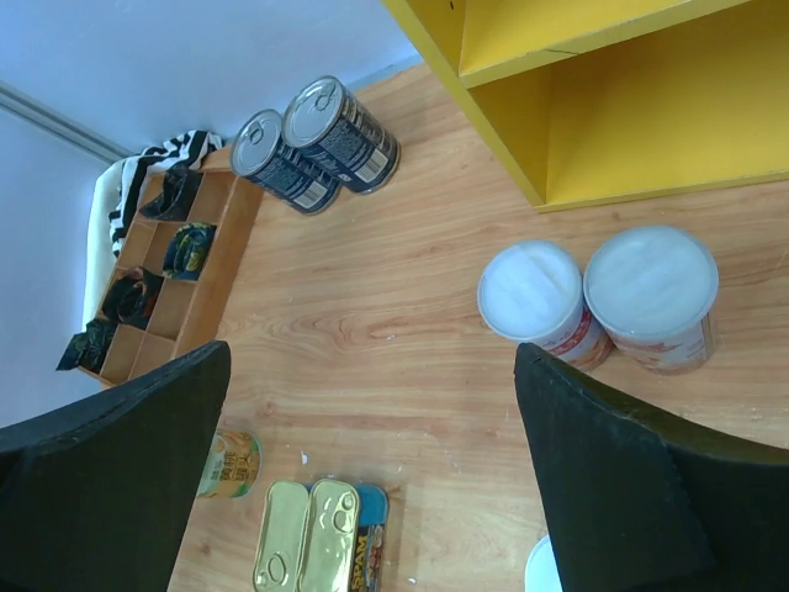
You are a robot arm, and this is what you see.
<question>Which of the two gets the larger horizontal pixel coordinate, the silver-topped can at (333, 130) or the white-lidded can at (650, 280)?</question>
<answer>the white-lidded can</answer>
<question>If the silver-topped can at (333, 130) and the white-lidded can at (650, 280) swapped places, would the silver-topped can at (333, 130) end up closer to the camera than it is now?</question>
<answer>yes</answer>
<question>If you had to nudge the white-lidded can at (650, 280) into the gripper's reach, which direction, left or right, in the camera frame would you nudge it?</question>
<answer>left</answer>
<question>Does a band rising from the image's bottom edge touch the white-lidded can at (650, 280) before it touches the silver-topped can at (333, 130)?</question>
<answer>yes</answer>
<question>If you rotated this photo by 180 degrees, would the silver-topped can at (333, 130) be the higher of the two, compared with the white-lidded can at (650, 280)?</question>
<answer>no</answer>
